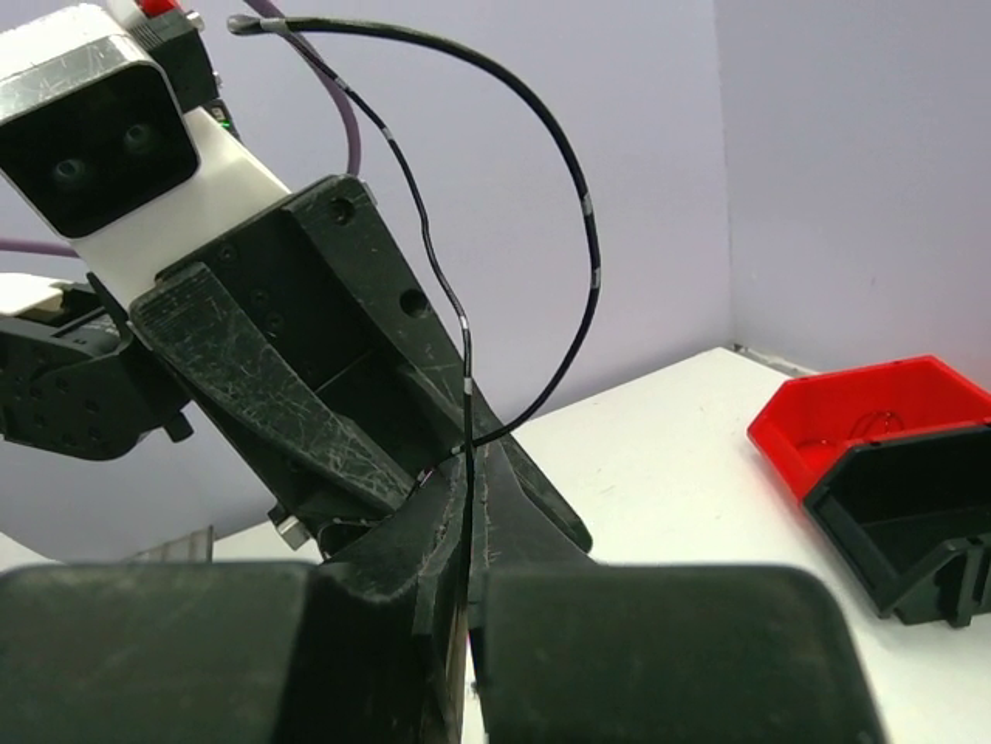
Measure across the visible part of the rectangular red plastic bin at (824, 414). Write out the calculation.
Physical size ~ 18.2 cm
Edges: (764, 452), (958, 373)
Size in pixels = sqrt((958 - 764)**2 + (452 - 373)**2) = 209 px
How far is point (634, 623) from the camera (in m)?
0.03
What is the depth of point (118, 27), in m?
0.14
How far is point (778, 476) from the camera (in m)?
0.59
